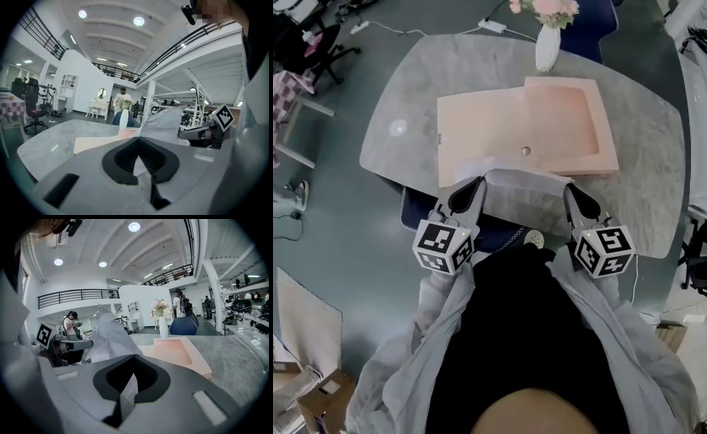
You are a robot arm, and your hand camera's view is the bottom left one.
Query: Which one's further back, the surface at (99, 354) or the surface at (137, 284)?
a) the surface at (137, 284)
b) the surface at (99, 354)
Result: a)
Query: From the camera's point of view, which is nearer: the surface at (169, 349) or the surface at (125, 323)?
a) the surface at (125, 323)
b) the surface at (169, 349)
Result: b)
Query: What depth does the camera see the surface at (173, 282) at?
a) 11.2 feet
b) 19.7 feet
c) 3.7 feet
d) 6.4 feet
Result: a)
Query: How far apart are the surface at (137, 284) and the surface at (156, 325) in real space, point to point?
a) 19.0 feet
b) 8.7 feet
Result: a)
Query: Please report the distance between the lens and the surface at (156, 325).
a) 21.4 feet
b) 40.4 feet
c) 11.4 feet
d) 76.2 feet
Result: c)
Query: I need to know if the surface at (82, 306) is closer than 20 feet to the camera.
a) Yes
b) No
Result: a)
